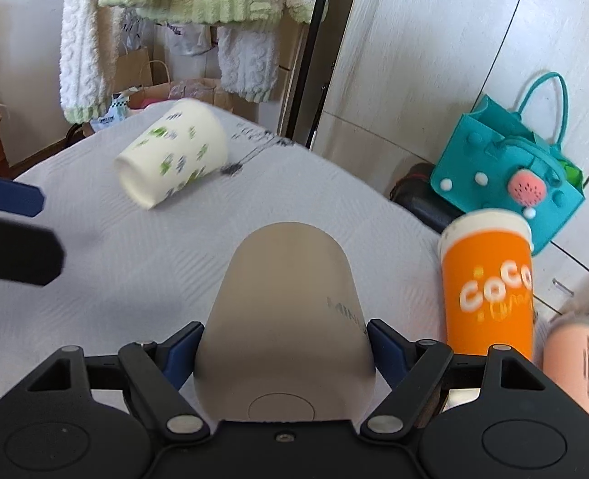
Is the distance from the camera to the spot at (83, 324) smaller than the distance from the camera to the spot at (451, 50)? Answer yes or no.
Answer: yes
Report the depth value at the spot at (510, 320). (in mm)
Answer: Somewhere near 188 mm.
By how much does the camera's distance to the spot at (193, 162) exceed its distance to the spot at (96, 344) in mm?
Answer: Close to 82 mm.
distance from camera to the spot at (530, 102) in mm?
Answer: The depth is 579 mm.
